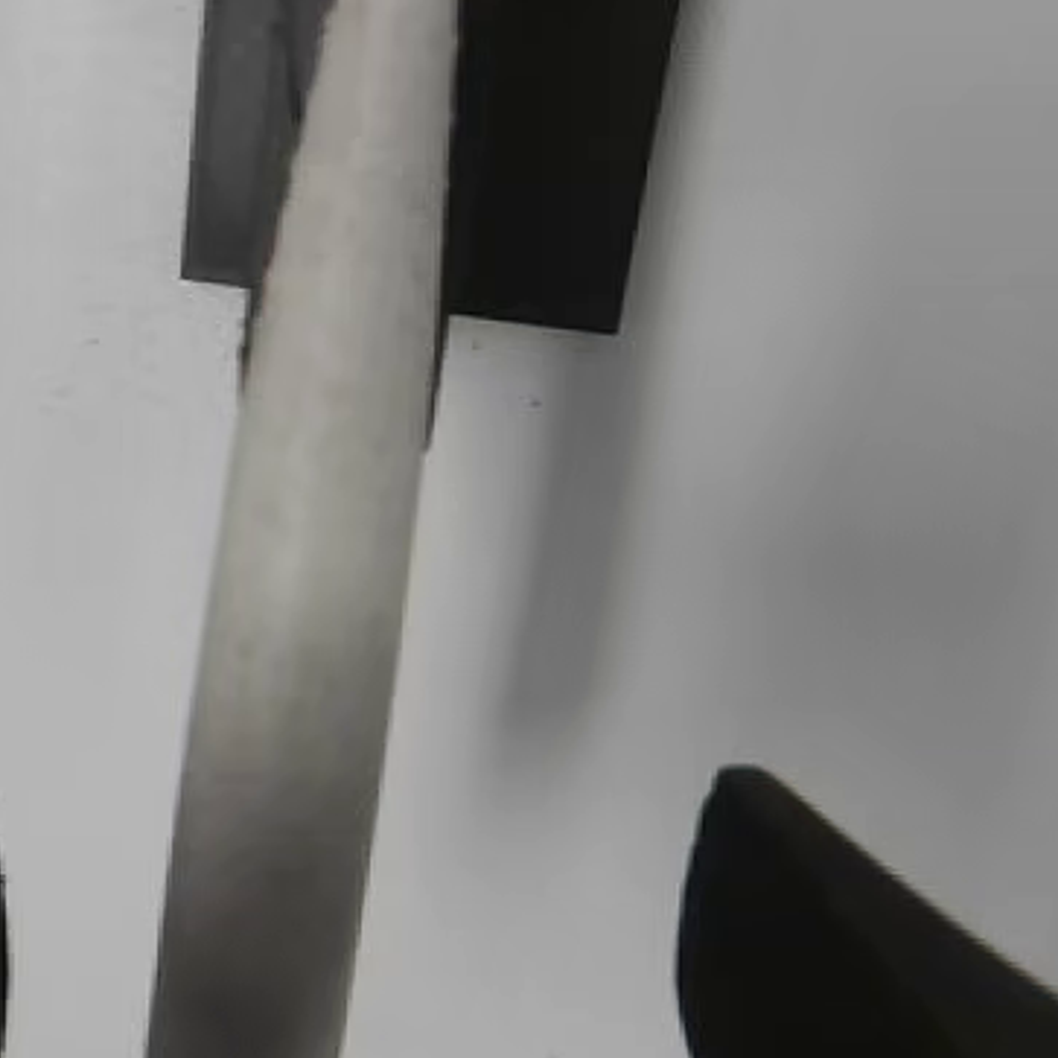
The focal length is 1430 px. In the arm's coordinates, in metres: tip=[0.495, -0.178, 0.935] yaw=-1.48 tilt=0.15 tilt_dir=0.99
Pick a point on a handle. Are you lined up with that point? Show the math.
Handle: pixel (298, 625)
Going straight down, the gripper lands at: (356, 850)
Error right in the image ~ -0.005 m
Error up in the image ~ 0.021 m
Image right, in the arm's axes = (cos(yaw), sin(yaw)) = (cos(-1.48), sin(-1.48)) = (0.091, -0.996)
Image up, in the arm's axes = (-sin(yaw), cos(yaw)) = (0.996, 0.091)
Move = error right * image right + error up * image up = -0.005 * (0.091, -0.996) + 0.021 * (0.996, 0.091) = (0.020, 0.007) m
New position = tip + move = (0.495, -0.178) + (0.020, 0.007) = (0.515, -0.171) m
Length of the move = sqrt(0.020**2 + 0.007**2) = 0.021 m
Lined up (within 0.02 m)? 0.021 >= 0.02, so no
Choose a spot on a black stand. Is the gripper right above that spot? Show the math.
Black stand: pixel (561, 126)
Going straight down, the gripper lands at: (356, 850)
Error right in the image ~ 0.021 m
Error up in the image ~ 0.060 m
Image right, in the arm's axes = (cos(yaw), sin(yaw)) = (cos(-1.48), sin(-1.48)) = (0.091, -0.996)
Image up, in the arm's axes = (-sin(yaw), cos(yaw)) = (0.996, 0.091)
Move = error right * image right + error up * image up = 0.021 * (0.091, -0.996) + 0.060 * (0.996, 0.091) = (0.062, -0.015) m
New position = tip + move = (0.495, -0.178) + (0.062, -0.015) = (0.557, -0.193) m
Length of the move = sqrt(0.062**2 + (-0.015)**2) = 0.064 m
Lined up (within 0.02 m)? 0.064 >= 0.02, so no
